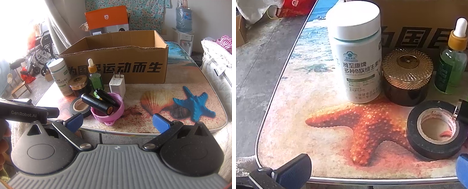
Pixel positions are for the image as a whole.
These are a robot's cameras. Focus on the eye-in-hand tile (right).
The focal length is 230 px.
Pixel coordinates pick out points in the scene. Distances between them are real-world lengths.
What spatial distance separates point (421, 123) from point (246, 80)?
1055 millimetres

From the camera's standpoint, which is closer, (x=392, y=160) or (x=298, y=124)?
(x=392, y=160)

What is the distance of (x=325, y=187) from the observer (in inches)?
26.62

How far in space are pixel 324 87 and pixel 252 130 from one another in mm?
712

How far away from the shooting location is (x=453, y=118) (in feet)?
0.661

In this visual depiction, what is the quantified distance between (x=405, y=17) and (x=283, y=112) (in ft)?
0.592

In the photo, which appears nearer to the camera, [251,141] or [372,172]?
[372,172]

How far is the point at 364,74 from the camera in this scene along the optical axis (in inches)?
9.11

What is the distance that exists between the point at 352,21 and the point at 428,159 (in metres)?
0.151

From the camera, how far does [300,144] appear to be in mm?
236

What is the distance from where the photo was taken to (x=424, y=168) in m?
0.203

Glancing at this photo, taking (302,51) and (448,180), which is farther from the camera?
(302,51)

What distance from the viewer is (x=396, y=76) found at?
23.4cm

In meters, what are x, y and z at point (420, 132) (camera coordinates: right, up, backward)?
(0.068, -0.037, -0.214)

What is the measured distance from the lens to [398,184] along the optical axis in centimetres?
19.9

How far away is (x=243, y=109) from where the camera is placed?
3.097 feet

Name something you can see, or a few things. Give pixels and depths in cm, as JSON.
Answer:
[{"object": "black tape roll", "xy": [436, 130], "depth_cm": 22.6}, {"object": "green dropper bottle", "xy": [453, 57], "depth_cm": 22.8}, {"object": "table", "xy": [322, 139], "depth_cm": 23.7}, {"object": "white pill bottle", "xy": [356, 52], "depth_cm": 20.9}, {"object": "gold-lidded dark jar", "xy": [407, 76], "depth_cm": 23.2}, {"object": "open cardboard box", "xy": [422, 12], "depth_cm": 22.6}]

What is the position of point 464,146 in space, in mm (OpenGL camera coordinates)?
(117, -54, -211)
